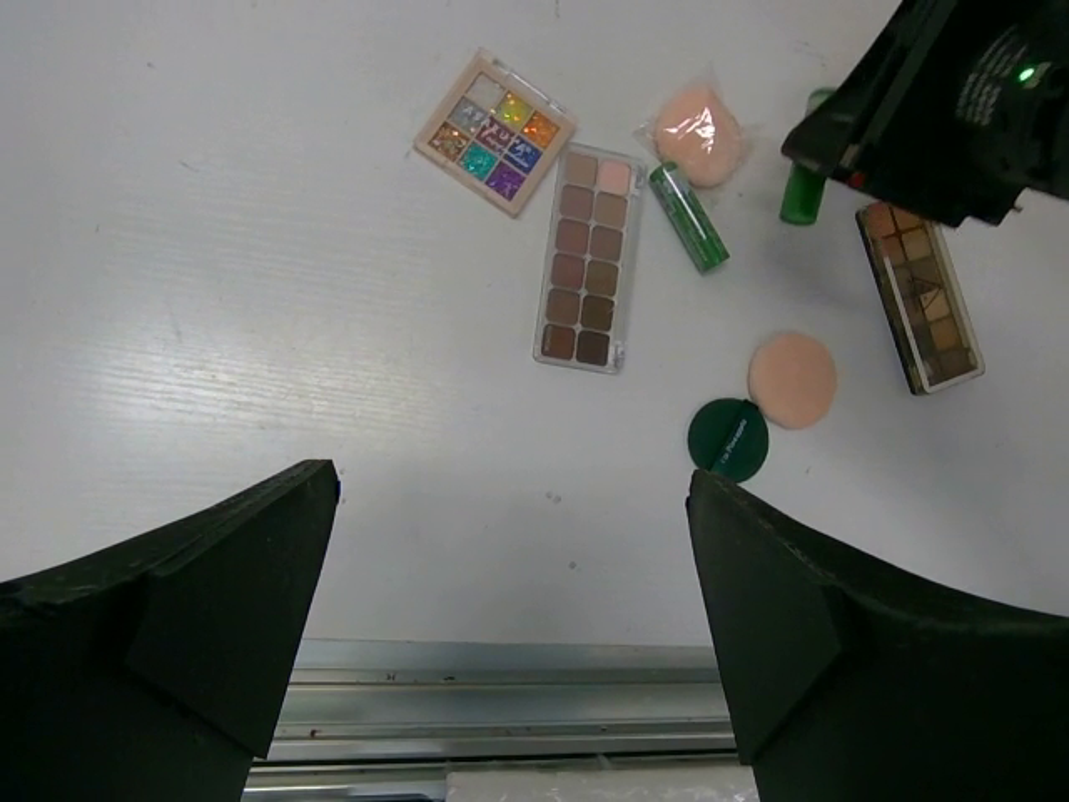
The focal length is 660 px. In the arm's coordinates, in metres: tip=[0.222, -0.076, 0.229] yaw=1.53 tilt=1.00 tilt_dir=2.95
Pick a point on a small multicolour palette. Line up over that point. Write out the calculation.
Small multicolour palette: at (495, 134)
Where the gripper would land: (434, 474)
Offset right in the picture ≈ 0.028 m
Offset up in the picture ≈ 0.195 m
Picture right, in the arm's axes = (cos(yaw), sin(yaw)) = (cos(1.53), sin(1.53)) = (0.041, 0.999)
Picture up, in the arm's axes = (-sin(yaw), cos(yaw)) = (-0.999, 0.041)
Move = offset right · picture right + offset up · picture up = 0.028 · (0.041, 0.999) + 0.195 · (-0.999, 0.041) = (-0.194, 0.036) m
Target = tip + move = (0.222, -0.076) + (-0.194, 0.036) = (0.028, -0.040) m
Length of the move = √((-0.194)² + 0.036²) = 0.197 m
Lined up already (within 0.02 m)? 0.197 ≥ 0.02, so no
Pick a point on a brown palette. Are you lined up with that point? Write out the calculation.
Brown palette: at (941, 358)
Where the gripper would land: (434, 474)
Offset right in the picture ≈ 0.327 m
Offset up in the picture ≈ 0.079 m
Picture right, in the arm's axes = (cos(yaw), sin(yaw)) = (cos(1.53), sin(1.53)) = (0.041, 0.999)
Picture up, in the arm's axes = (-sin(yaw), cos(yaw)) = (-0.999, 0.041)
Move = offset right · picture right + offset up · picture up = 0.327 · (0.041, 0.999) + 0.079 · (-0.999, 0.041) = (-0.066, 0.330) m
Target = tip + move = (0.222, -0.076) + (-0.066, 0.330) = (0.156, 0.254) m
Length of the move = √((-0.066)² + 0.330²) = 0.337 m
Lined up (within 0.02 m)? 0.337 ≥ 0.02, so no
